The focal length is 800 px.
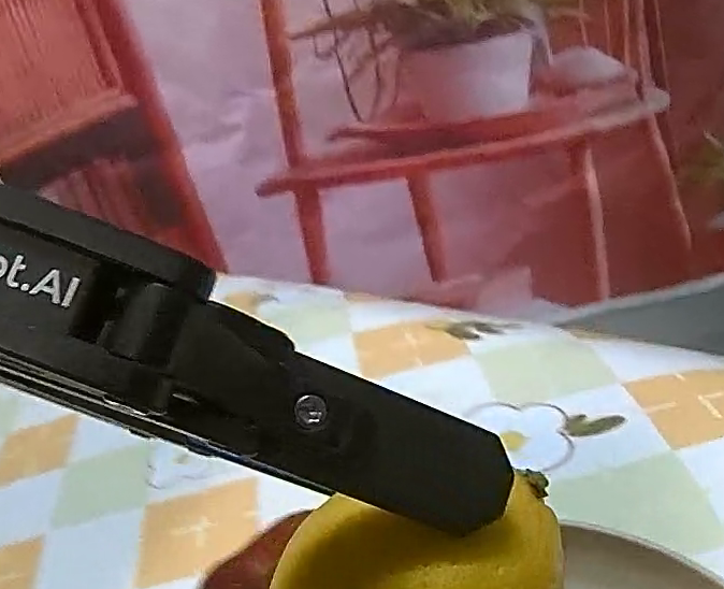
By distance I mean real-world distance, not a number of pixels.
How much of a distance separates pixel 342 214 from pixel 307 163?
7.0 centimetres

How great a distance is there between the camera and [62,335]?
0.084m

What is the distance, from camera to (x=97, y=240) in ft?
0.278

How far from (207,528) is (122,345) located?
0.251 metres

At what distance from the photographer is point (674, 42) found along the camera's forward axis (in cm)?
80.9

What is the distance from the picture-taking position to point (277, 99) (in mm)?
825

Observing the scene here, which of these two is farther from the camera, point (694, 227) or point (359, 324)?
point (694, 227)

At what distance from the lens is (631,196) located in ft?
2.903

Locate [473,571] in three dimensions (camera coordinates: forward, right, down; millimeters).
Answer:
(113, 16, 41)

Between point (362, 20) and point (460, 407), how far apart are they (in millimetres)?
558

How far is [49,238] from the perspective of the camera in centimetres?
8.3

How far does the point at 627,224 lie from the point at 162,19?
0.558 meters

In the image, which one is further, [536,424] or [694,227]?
[694,227]

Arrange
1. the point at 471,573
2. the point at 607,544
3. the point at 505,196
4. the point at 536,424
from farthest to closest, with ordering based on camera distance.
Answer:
1. the point at 505,196
2. the point at 536,424
3. the point at 607,544
4. the point at 471,573

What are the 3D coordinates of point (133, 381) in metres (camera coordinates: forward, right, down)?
(0.088, -0.026, 0.009)

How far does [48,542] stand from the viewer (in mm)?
342

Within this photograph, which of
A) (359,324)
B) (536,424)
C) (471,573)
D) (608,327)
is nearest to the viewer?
(471,573)

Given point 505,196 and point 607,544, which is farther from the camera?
point 505,196

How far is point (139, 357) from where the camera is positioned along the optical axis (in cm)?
8.8

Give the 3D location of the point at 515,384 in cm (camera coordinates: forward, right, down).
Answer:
(35.5, 6.8, 3.9)

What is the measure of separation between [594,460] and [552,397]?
4.9 centimetres

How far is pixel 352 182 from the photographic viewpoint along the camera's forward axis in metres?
0.871

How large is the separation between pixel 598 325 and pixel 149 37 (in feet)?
2.016
